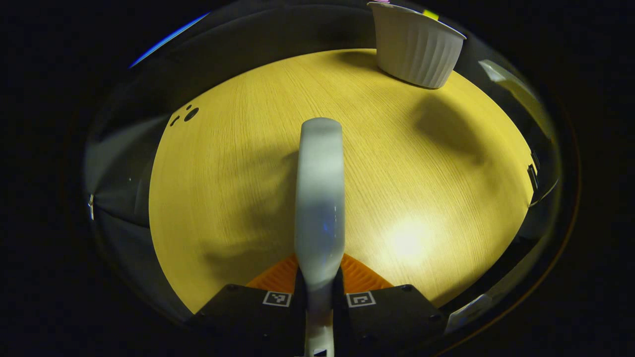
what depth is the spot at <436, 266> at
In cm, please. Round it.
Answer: roughly 13 cm
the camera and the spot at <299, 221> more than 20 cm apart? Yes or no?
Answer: no
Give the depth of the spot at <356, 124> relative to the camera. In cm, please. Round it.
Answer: roughly 20 cm
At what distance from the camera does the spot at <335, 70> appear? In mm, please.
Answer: roughly 258 mm
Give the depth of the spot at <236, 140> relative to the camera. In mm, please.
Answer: roughly 221 mm
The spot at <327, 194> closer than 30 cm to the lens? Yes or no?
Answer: yes
